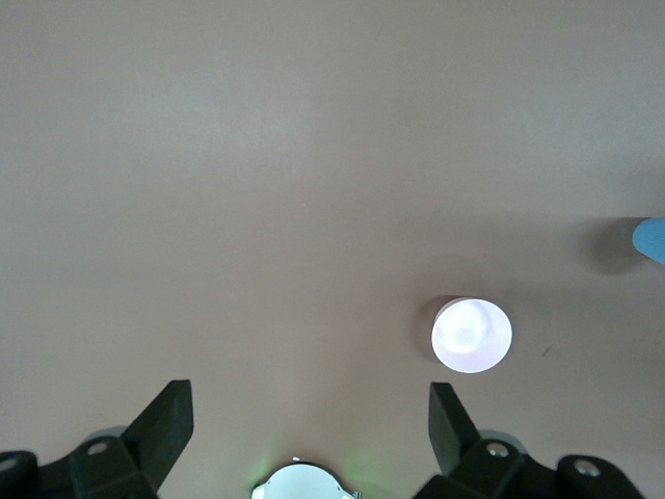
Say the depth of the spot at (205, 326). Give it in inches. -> 26.7in
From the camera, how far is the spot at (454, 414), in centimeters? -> 12.5cm
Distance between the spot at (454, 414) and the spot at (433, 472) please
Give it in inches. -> 27.2in
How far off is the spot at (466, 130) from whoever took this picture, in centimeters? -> 58.6cm
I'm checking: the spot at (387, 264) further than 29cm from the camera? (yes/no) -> yes
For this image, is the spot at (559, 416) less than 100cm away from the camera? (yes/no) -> yes
